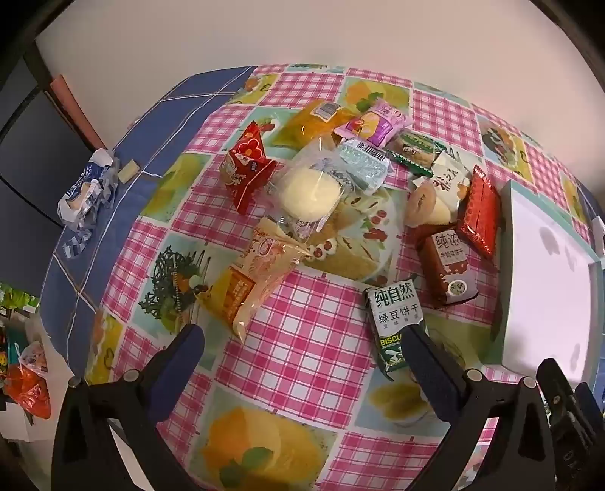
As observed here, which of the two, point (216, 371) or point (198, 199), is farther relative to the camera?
point (198, 199)

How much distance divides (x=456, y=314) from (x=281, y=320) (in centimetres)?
16.0

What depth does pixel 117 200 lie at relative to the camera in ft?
0.875

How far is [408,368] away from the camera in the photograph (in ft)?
0.536

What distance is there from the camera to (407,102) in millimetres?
278

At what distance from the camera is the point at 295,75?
32.9cm

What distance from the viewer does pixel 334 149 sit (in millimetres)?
209

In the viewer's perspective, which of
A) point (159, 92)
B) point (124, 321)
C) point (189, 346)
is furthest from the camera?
point (159, 92)

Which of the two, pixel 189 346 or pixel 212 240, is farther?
pixel 212 240

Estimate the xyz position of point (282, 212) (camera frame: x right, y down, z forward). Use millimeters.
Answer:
(-17, -41, 200)

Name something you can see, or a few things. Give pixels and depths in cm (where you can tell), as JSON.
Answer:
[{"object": "dark green biscuit pack", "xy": [397, 325], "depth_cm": 15.5}, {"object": "red foil bar", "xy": [478, 212], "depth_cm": 18.7}, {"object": "red packet", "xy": [247, 168], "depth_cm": 19.9}, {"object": "crumpled blue-white wrapper", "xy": [88, 191]}, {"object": "brown biscuit pack", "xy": [448, 264], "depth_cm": 16.8}]

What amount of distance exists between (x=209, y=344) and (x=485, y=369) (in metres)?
0.259

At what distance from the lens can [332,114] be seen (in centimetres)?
22.9

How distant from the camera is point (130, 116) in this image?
1.836 feet

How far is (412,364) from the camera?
8.5 centimetres

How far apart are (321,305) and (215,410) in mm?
134

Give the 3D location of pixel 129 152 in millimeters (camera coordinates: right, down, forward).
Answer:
(-328, -205, 317)

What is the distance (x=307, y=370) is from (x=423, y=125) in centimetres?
34.3
